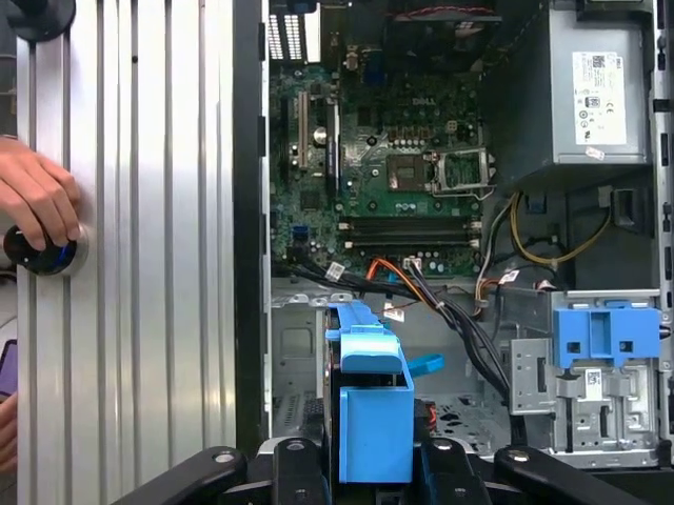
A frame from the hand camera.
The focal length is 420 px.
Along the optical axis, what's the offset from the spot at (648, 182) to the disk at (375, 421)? That's about -9.1 inches.
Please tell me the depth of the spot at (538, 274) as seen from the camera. About 18.1 inches.
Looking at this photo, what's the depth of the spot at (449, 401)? Close to 19.0 inches.
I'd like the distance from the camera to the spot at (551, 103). Maybe 13.5 inches.
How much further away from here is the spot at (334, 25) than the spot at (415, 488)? About 11.2 inches further away.
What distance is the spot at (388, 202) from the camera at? Its depth is about 18.8 inches.
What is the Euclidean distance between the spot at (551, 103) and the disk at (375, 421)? 13.1 inches or so.
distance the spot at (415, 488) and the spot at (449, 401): Straight line: 15.7 inches.
